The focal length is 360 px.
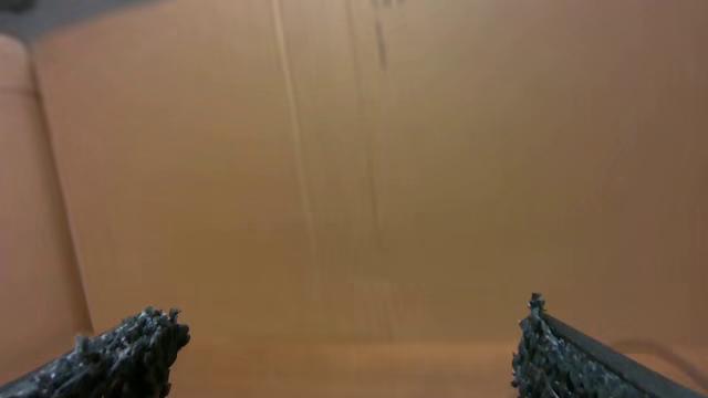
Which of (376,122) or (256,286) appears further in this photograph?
(256,286)

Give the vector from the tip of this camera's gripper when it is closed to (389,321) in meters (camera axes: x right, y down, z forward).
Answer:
(0.076, 0.205, 0.598)

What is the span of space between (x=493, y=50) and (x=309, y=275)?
532mm

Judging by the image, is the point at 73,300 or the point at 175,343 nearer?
the point at 175,343

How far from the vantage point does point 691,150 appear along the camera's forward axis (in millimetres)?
519

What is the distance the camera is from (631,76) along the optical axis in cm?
52.8

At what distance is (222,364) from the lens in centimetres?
71.4

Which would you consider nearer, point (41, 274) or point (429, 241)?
point (429, 241)

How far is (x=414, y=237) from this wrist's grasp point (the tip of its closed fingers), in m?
0.58

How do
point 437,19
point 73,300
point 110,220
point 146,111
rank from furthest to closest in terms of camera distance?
point 73,300 → point 110,220 → point 146,111 → point 437,19

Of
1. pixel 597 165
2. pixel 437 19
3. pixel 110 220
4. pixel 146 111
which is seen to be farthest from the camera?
pixel 110 220

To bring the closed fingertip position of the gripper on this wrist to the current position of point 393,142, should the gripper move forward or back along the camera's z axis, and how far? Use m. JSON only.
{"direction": "forward", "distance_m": 0.552}

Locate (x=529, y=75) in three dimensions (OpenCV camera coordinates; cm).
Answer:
(28.4, -19.4, 56.7)

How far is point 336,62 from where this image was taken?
0.65 meters

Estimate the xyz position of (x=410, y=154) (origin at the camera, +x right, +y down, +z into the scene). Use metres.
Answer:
(0.107, -0.077, 0.641)

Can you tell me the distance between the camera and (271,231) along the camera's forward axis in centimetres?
74.6

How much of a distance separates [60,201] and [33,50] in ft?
1.29

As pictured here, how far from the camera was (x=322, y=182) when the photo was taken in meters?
0.70

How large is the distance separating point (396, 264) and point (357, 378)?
0.21m

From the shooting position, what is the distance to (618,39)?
52.6 cm

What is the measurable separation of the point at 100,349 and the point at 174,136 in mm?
812

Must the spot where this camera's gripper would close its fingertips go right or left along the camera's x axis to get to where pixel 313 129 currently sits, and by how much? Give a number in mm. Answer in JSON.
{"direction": "left", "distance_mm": 71}

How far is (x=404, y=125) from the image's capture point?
2.089ft

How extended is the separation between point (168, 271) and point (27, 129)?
0.56 meters

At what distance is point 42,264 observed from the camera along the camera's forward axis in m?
0.92

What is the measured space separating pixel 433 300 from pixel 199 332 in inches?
21.82

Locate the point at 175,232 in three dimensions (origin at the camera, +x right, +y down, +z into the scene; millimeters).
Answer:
(-405, 82, 826)
